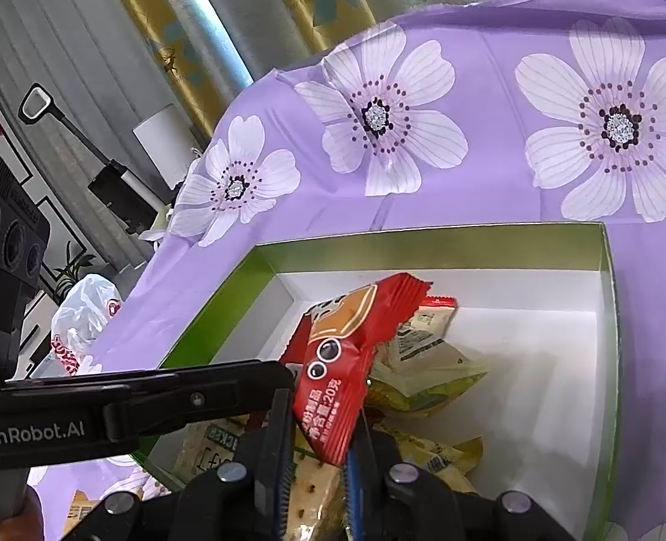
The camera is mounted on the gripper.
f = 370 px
(1) Which one's further back, the point at (x=68, y=321) or the point at (x=516, y=495)?
(A) the point at (x=68, y=321)
(B) the point at (x=516, y=495)
Solution: (A)
(2) What's the distance to the point at (x=436, y=57) from the camera position?
(A) 26.4 inches
(B) 14.8 inches
(C) 8.3 inches
Solution: (B)
(3) How far back from the lens is the point at (x=276, y=463)?
(A) 3.0 inches
(B) 1.6 inches
(C) 5.8 inches
Solution: (A)
(4) What's the distance from my viewpoint to the point at (x=116, y=462)?
(A) 4.9 inches
(B) 2.3 inches
(C) 10.6 inches
(D) 22.9 inches
Solution: (C)
(5) For the point at (x=548, y=56) and the point at (x=330, y=6), whose distance to the camera is larger?
(A) the point at (x=330, y=6)
(B) the point at (x=548, y=56)
Solution: (A)
(6) Estimate the true distance between the point at (x=276, y=463) and the point at (x=68, y=321).
(A) 34.5 inches
(B) 68.8 inches
Solution: (A)
(7) How far is it from the point at (x=516, y=495) over to the point at (x=548, y=56)?
(A) 5.4 inches
(B) 11.3 inches
(C) 16.4 inches
(D) 7.9 inches
Solution: (C)
(8) need distance the point at (x=116, y=462) to the point at (x=330, y=6)
(A) 77.5 inches
(B) 38.3 inches
(C) 157.0 inches
Solution: (B)
